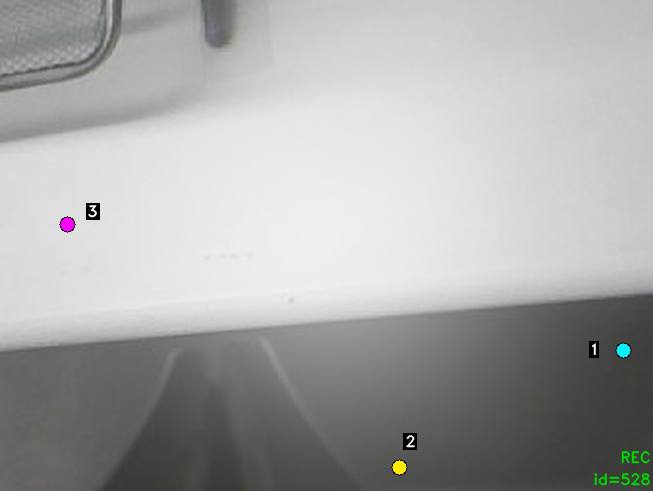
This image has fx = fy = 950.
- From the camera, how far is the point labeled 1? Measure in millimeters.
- 1106 mm
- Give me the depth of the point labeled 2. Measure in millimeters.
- 1140 mm
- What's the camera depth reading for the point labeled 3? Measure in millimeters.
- 393 mm
